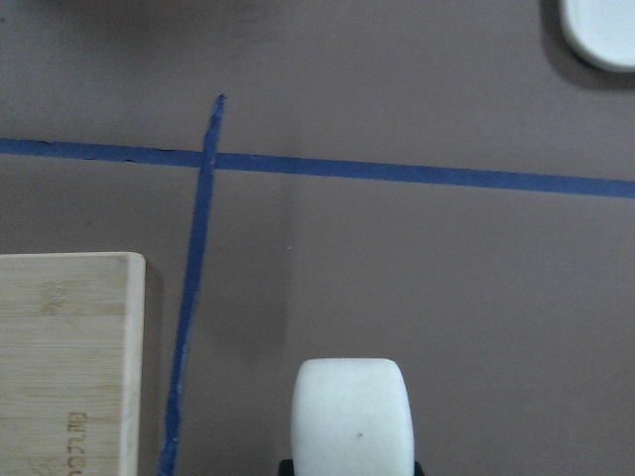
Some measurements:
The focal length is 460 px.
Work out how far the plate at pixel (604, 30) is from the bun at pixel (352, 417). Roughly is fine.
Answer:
approx. 27 cm
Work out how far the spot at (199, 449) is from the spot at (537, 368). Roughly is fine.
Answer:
approx. 19 cm
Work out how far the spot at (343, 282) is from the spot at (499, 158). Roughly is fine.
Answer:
approx. 12 cm
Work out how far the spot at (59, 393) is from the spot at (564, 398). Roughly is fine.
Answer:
approx. 28 cm
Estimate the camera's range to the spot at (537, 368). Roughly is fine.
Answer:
approx. 26 cm
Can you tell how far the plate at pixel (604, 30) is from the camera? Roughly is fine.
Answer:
approx. 27 cm
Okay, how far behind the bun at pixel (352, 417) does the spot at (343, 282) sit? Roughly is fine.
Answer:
approx. 13 cm
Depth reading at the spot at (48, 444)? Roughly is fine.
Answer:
approx. 25 cm
